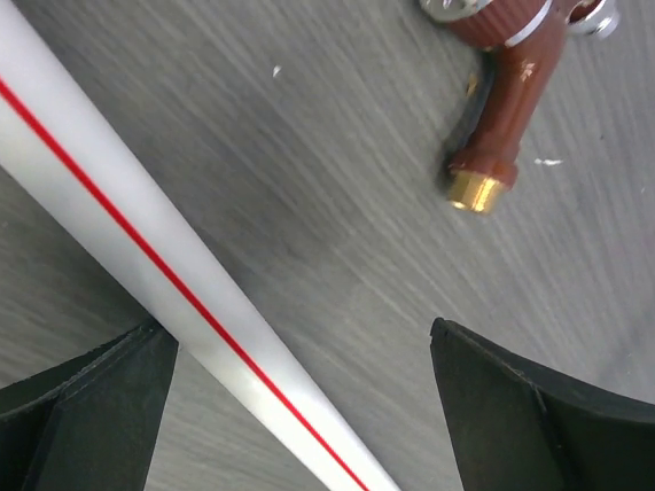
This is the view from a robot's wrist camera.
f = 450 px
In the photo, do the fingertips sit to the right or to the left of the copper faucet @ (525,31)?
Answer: left
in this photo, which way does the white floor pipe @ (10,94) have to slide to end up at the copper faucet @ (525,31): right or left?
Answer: right
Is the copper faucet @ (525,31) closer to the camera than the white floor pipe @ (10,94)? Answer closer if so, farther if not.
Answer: farther
